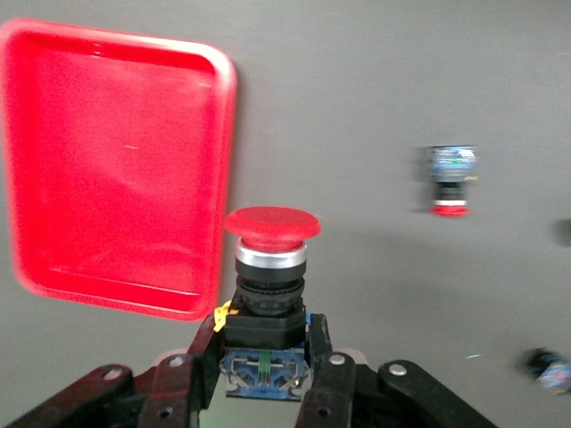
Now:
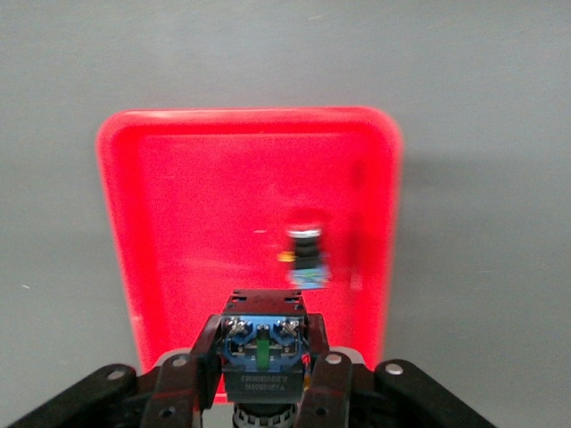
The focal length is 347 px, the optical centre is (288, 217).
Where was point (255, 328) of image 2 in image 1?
moved
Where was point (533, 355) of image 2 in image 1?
[362, 306]
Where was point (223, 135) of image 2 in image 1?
[106, 57]
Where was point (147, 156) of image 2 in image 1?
[44, 66]
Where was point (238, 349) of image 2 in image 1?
moved
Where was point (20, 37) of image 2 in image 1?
out of view
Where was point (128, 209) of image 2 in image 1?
[18, 105]
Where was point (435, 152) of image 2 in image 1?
[274, 97]
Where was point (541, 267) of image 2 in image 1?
[366, 217]
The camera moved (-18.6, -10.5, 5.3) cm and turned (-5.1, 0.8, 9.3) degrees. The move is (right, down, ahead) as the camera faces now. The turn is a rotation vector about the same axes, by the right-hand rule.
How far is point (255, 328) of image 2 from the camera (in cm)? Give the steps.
In image 1: it moved, so can't triangulate
Estimated depth ≈ 14.5 cm
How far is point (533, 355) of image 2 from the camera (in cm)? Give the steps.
In image 1: (362, 306)
Lens distortion: small
With the camera's turn undone = (362, 306) rotated by (5.1, -0.8, -9.3) degrees = (366, 261)
Shift in x = 366 − 533 = -167 px
Pixels from centre = 366 − 288 = 78 px
Depth = (focal length × move right − pixels from centre × move ahead) / shift = (347 × (-18.6) − 78 × 5.3) / (-167) = (-6454.2 − 413.4) / (-167) = -6867.6 / (-167) = 41.1 cm
